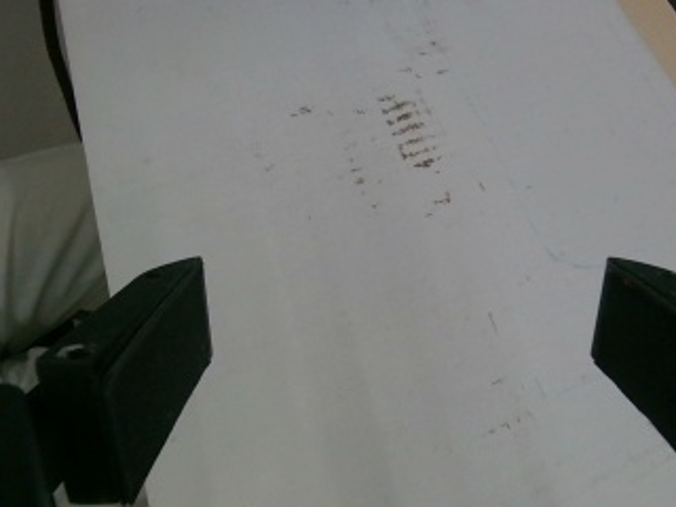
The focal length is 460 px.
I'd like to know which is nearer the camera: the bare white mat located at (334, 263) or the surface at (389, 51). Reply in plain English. the bare white mat located at (334, 263)
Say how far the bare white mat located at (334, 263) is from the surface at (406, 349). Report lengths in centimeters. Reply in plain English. It's about 7.7 centimetres.
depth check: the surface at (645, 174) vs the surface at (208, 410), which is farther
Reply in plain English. The surface at (645, 174), it's more distant.
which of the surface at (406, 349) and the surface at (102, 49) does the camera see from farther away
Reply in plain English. I think the surface at (102, 49).
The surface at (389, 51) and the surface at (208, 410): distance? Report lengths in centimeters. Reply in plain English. About 31.7 centimetres.
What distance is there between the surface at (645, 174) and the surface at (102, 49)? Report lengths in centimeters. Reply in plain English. That's roughly 45.5 centimetres.
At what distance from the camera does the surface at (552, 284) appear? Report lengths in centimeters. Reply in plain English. 33.0 centimetres from the camera.
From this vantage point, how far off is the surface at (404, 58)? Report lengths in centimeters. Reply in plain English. Around 39.3 centimetres.
